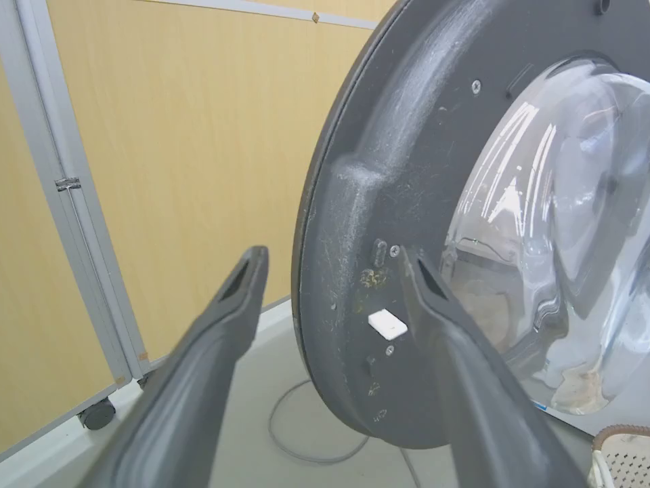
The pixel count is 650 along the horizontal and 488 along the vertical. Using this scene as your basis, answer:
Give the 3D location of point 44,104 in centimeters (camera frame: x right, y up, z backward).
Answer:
(-38.0, 18.9, -44.1)

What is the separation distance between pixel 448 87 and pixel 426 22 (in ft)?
0.128

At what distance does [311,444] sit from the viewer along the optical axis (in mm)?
648

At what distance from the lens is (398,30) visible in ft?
0.558

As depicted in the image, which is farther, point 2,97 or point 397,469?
point 397,469

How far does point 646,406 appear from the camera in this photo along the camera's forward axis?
49.1 centimetres

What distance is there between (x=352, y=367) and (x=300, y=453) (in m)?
0.542

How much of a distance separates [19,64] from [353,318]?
536 mm

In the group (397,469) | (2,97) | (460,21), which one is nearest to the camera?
(460,21)

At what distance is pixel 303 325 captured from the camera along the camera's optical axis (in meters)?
0.201

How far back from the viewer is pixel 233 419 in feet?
2.329

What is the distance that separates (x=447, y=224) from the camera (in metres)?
0.198

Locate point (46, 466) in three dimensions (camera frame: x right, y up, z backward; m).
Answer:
(-0.508, -0.406, -0.596)

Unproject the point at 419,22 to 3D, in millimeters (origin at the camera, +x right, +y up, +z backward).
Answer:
(51, 121, -172)

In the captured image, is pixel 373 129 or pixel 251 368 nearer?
pixel 373 129

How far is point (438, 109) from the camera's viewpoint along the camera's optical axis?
0.562 feet

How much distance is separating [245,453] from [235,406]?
11.9cm

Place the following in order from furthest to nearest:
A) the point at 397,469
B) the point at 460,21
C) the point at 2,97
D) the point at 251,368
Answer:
the point at 251,368
the point at 397,469
the point at 2,97
the point at 460,21

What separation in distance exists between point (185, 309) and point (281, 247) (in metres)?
0.269

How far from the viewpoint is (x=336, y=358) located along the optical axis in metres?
0.198

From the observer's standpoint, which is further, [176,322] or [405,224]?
[176,322]

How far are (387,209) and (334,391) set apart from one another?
122mm

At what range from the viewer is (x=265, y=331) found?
3.160 feet
